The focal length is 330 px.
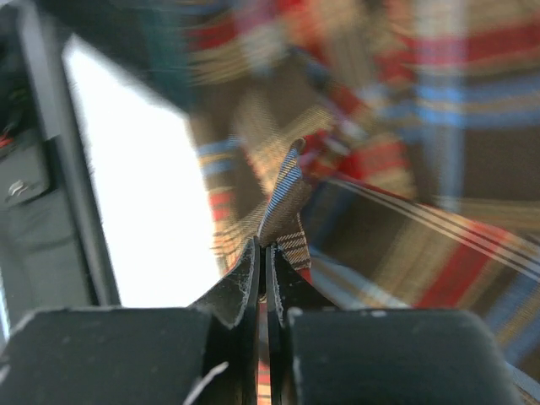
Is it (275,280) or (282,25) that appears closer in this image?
(275,280)

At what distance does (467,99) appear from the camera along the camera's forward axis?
183 millimetres

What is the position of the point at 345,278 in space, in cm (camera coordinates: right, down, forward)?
(4.5, 4.5, 19.4)

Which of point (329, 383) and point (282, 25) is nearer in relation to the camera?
point (329, 383)

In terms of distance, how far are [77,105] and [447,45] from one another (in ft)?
1.017

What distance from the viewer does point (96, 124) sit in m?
0.301

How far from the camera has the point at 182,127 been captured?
0.875ft

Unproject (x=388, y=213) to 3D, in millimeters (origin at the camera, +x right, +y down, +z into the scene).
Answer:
(68, 6, 187)

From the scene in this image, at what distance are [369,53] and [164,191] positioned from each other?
0.602 ft

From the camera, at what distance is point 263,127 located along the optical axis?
21.3 centimetres

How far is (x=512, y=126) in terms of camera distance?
17.3cm

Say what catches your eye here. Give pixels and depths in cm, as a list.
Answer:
- plaid shirt [439,169]: 18.4 cm

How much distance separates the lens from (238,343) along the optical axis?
0.045 metres

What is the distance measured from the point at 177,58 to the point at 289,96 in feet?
0.281

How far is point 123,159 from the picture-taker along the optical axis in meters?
0.290

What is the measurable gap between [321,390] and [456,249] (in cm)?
16.0

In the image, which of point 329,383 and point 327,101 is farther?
point 327,101

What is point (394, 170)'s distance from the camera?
19.1 cm
